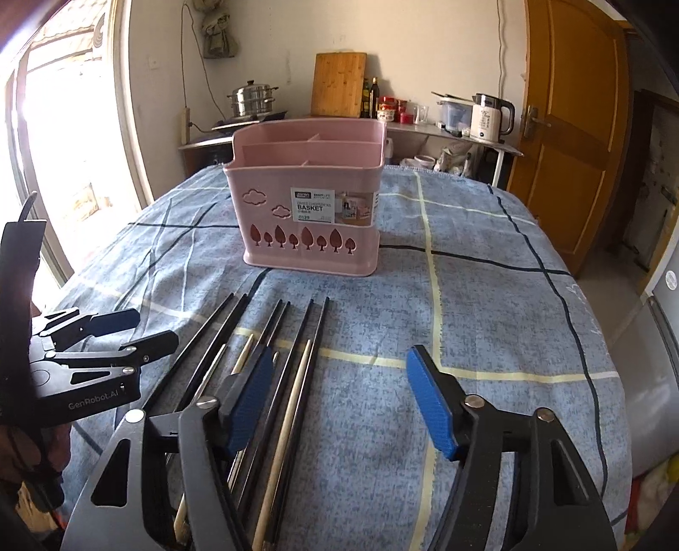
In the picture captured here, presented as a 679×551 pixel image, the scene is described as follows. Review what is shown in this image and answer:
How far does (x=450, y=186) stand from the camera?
1.494 ft

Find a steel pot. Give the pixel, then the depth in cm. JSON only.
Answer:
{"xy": [250, 97], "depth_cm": 110.3}

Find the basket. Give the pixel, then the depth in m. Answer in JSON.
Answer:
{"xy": [309, 212], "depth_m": 0.226}

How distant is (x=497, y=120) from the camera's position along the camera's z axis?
826 mm

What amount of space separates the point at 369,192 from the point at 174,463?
254 millimetres

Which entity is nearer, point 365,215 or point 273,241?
point 365,215

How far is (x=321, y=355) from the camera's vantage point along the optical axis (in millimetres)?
190

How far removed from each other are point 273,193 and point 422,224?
205 millimetres

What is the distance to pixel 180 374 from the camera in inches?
6.75

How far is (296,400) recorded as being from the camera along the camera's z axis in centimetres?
16.2

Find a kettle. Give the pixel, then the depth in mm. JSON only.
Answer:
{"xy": [488, 116], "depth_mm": 829}

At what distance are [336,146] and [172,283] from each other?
22.6 cm

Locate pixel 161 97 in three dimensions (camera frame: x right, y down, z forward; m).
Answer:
(-0.972, -1.035, 0.902)

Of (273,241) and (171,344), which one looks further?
(273,241)

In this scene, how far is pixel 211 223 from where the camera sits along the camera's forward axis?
13.72 inches

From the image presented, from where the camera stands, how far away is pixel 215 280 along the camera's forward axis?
9.89 inches

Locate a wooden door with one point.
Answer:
(568, 127)

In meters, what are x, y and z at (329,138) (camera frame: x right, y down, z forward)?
(-0.009, -0.162, 0.256)

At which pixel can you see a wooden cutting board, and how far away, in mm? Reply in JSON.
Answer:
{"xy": [339, 82], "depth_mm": 1191}

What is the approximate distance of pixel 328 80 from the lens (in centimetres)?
119.9

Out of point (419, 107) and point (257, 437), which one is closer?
point (257, 437)

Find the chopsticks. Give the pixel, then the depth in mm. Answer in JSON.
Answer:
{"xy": [279, 321], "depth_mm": 212}

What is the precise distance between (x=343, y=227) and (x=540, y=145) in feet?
4.528
